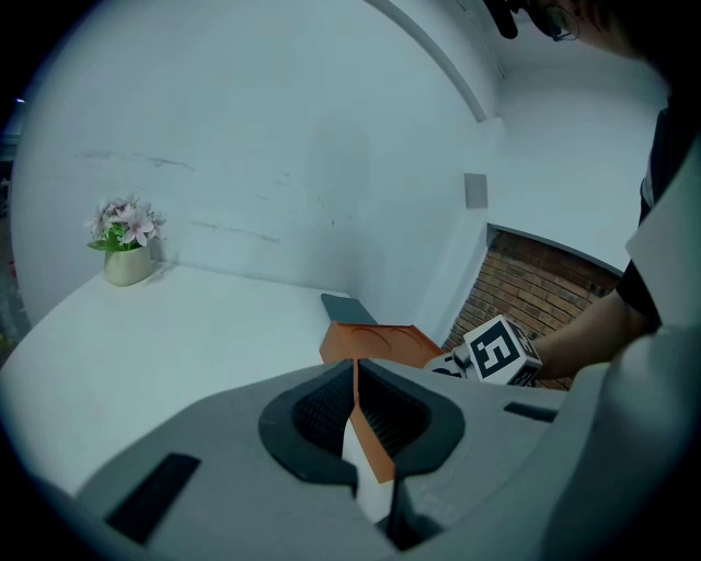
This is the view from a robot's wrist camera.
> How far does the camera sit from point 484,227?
In camera coordinates, point 484,227 has a depth of 88.4 centimetres.
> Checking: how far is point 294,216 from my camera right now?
From the viewpoint of this photo, point 294,216 is 50.3 centimetres away.
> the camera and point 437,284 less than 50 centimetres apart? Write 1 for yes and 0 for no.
0
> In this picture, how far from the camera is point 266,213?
In this image, the depth of point 266,213 is roughly 45.8 centimetres.
